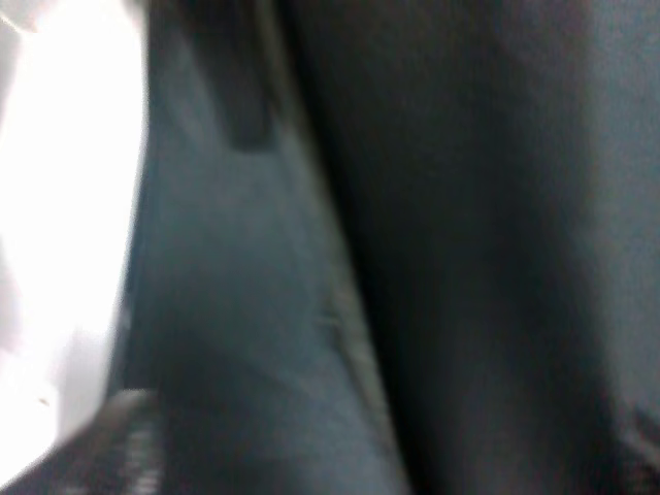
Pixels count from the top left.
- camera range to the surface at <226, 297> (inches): 13.3
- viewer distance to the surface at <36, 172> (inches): 13.1
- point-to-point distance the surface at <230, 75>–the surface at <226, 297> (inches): 4.7
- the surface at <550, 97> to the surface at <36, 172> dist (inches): 11.0
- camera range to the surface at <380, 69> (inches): 13.4
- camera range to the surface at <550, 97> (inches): 13.7
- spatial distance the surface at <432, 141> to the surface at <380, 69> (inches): 1.9
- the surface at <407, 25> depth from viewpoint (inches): 13.4
